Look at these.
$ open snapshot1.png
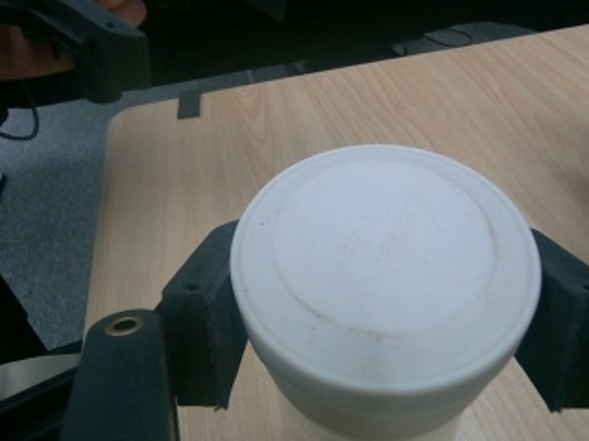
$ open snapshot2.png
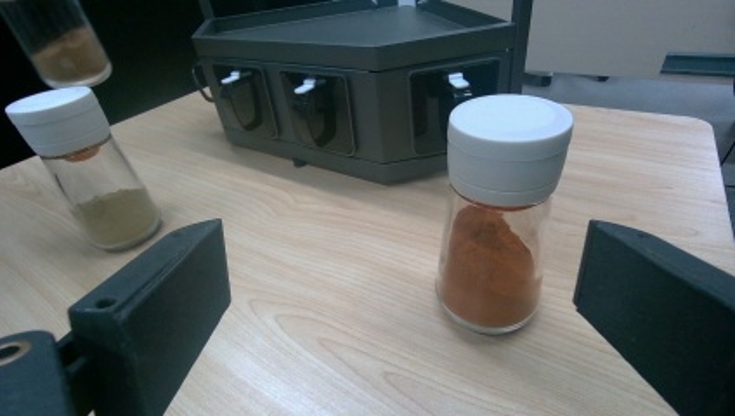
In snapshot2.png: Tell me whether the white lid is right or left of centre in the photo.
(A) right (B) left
(B)
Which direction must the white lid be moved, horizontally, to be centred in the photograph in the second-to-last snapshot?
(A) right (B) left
(B)
